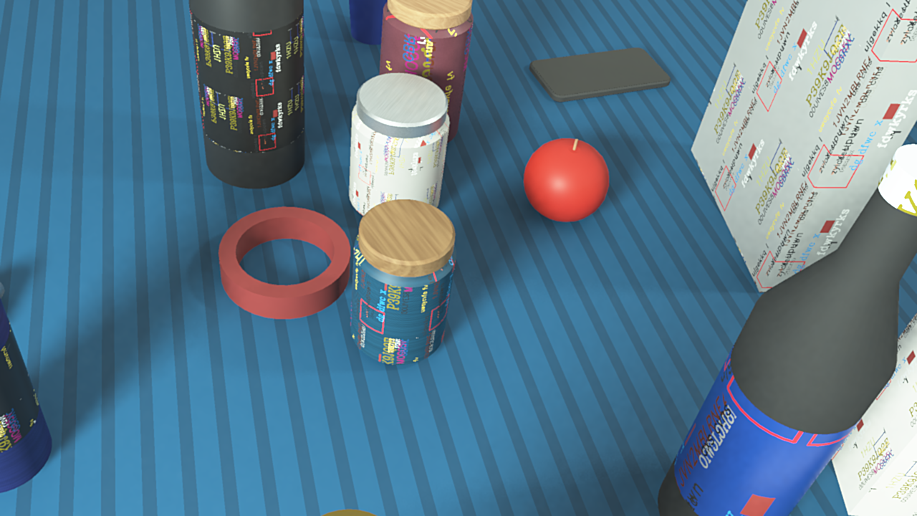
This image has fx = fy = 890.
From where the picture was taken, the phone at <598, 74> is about 95.7 cm away.
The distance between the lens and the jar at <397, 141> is 69.5 cm.
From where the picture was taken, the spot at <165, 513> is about 55.3 cm away.
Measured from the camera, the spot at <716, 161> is 83.5 cm away.
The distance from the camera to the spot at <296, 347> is 65.7 cm.
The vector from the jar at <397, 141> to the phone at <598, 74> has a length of 34.6 cm.
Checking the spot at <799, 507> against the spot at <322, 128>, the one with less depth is the spot at <799, 507>.
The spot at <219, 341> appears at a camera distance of 65.3 cm.
